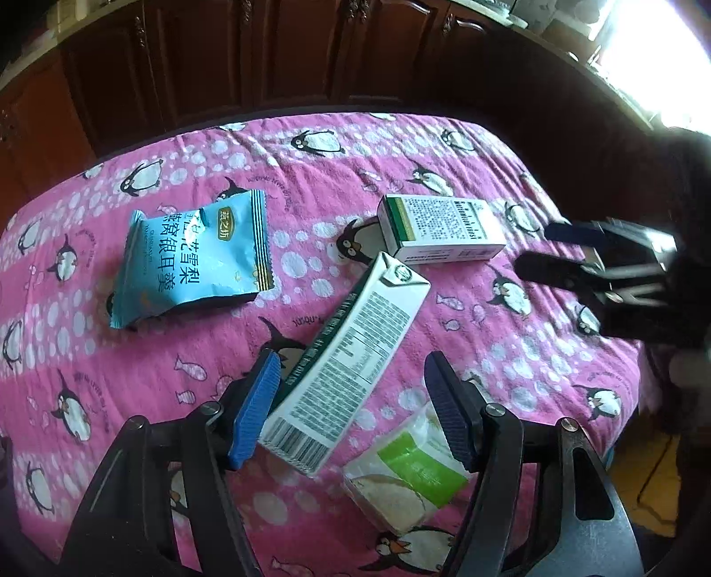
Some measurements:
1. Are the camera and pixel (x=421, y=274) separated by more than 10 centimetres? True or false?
true
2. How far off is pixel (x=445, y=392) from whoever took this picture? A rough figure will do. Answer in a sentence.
The estimated depth of pixel (x=445, y=392) from the camera is 9 centimetres.
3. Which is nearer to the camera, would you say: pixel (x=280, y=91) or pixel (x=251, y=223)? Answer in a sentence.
Pixel (x=280, y=91) and pixel (x=251, y=223) differ in depth, and the closer of them is pixel (x=251, y=223).
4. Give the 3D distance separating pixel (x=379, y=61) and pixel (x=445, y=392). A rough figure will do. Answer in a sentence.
The real-world distance between pixel (x=379, y=61) and pixel (x=445, y=392) is approximately 135 centimetres.
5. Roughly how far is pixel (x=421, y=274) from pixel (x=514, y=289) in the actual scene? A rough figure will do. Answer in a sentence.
The straight-line distance between pixel (x=421, y=274) and pixel (x=514, y=289) is 10 centimetres.
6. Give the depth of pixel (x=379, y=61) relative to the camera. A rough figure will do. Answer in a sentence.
Looking through the camera, pixel (x=379, y=61) is about 91 centimetres away.
